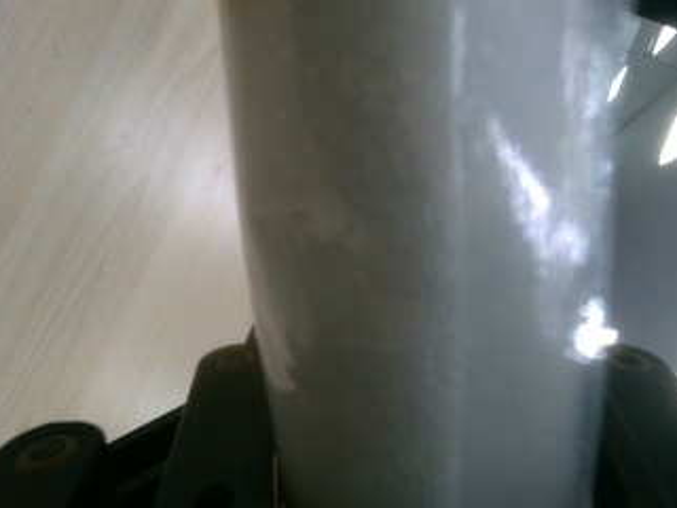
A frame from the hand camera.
The depth of the surface at (68, 229) is 8.8 inches.
The range from the camera to the surface at (56, 170) is 8.0 inches.
Depth comparison of the surface at (654, 307) and the surface at (111, 30): the farther is the surface at (654, 307).
The distance from the surface at (56, 106) to the surface at (144, 335) is 7.1 inches.
The z-distance from the camera to the surface at (159, 267) is 12.4 inches.
Of the surface at (56, 106) and the surface at (144, 335), the one sitting further away is the surface at (144, 335).
